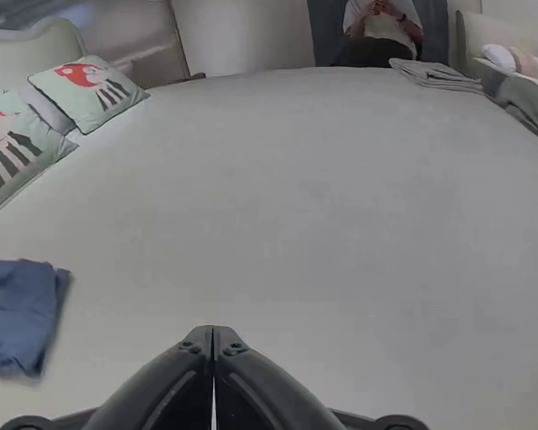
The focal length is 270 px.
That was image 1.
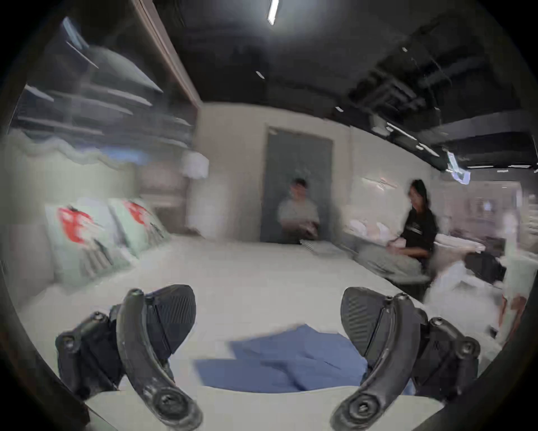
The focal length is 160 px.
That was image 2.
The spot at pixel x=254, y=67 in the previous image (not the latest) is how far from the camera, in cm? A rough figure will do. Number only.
247
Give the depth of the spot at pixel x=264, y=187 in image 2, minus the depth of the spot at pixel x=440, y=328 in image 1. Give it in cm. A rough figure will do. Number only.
271
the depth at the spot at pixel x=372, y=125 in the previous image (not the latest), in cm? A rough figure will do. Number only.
52
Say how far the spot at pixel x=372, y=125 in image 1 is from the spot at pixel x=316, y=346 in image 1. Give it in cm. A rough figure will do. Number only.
47
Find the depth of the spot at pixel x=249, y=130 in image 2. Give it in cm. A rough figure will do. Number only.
277
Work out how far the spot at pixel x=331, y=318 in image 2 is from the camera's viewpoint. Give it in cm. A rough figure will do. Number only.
45
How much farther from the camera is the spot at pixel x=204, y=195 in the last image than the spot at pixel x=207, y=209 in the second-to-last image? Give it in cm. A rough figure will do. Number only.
242
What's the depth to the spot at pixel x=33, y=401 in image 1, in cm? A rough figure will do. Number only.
14
